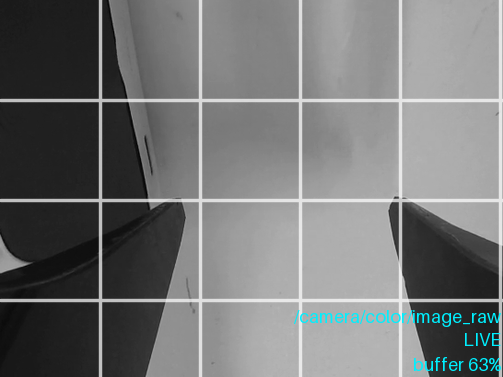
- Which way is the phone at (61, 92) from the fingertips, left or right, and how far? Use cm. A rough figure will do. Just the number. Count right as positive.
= -9
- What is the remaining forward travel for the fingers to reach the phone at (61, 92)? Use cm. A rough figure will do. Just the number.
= 3
